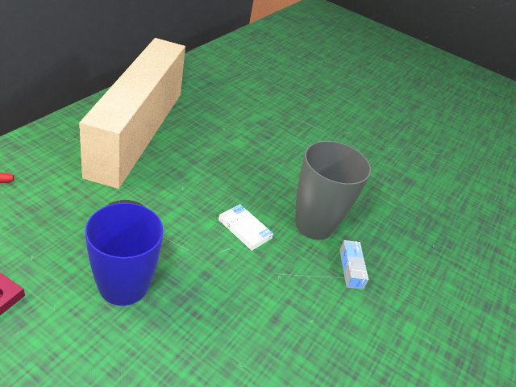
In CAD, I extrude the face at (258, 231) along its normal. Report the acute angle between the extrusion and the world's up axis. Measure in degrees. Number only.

0

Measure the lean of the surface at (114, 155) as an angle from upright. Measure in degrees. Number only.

0

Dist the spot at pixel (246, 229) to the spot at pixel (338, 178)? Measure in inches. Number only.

5.2

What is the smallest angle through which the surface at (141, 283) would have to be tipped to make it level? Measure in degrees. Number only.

82

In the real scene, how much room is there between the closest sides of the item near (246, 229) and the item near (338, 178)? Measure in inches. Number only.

1.5

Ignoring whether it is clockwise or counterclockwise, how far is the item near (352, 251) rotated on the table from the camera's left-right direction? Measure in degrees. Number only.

89

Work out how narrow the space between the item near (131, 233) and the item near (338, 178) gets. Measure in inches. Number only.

6.9

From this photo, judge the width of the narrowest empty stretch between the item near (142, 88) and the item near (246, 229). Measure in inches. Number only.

5.1

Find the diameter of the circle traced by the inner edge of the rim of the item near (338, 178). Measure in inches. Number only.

2.9

